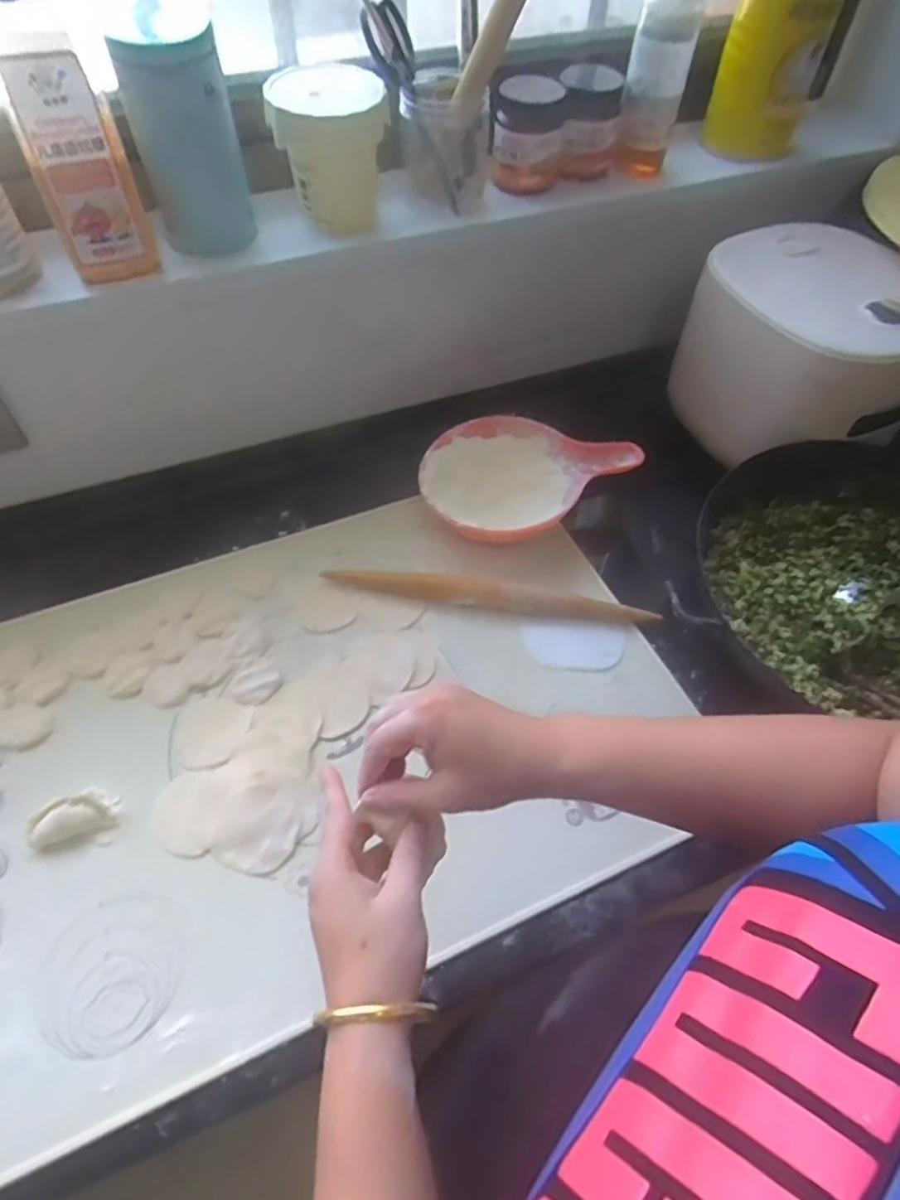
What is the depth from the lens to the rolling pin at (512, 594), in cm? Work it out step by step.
Edge pixels: (327, 570), (660, 622)
Actual span across the line of sight ≈ 33.6 cm
Span in pixels = sqrt((660 - 327)^2 + (622 - 570)^2) = 337 px
Focal length ≈ 650 px
Depth = focal length * actual span / span in pixels = 650 * 33.6 / 337 = 64.8 cm
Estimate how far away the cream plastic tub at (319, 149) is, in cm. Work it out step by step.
Edge pixels: (329, 62), (329, 233)
Actual span across the line of sight ≈ 15.7 cm
Span in pixels = 233 - 62 = 171 px
Depth = focal length * actual span / span in pixels = 650 * 15.7 / 171 = 59.7 cm
